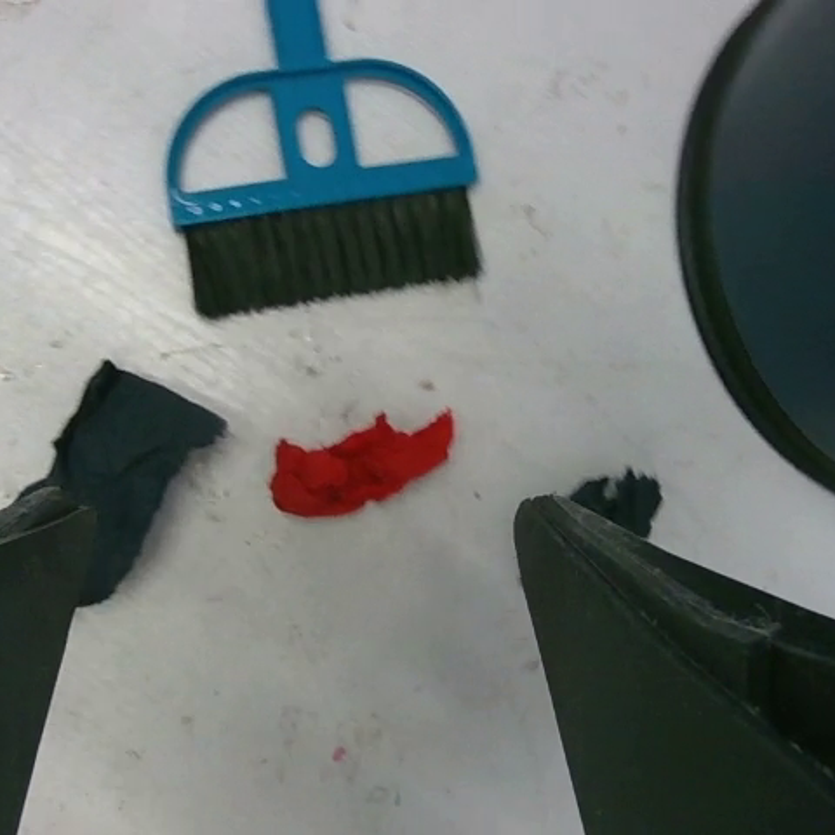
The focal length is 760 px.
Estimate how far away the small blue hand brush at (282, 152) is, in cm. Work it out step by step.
Real span: about 10.6 cm
Opposite edges: (168, 170), (464, 124)
Span in pixels = sqrt((464 - 168)^2 + (170 - 124)^2) = 300 px
Depth = focal length * real span / span in pixels = 760 * 10.6 / 300 = 26.9 cm
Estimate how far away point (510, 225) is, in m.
0.27
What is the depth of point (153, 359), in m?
0.26
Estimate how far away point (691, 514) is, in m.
0.28
